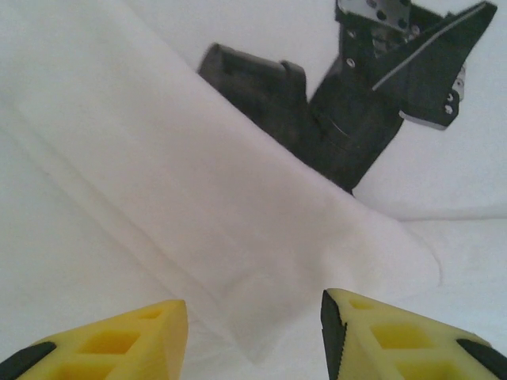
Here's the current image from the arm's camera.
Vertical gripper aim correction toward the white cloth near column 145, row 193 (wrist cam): up
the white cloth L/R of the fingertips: left
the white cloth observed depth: 4 in
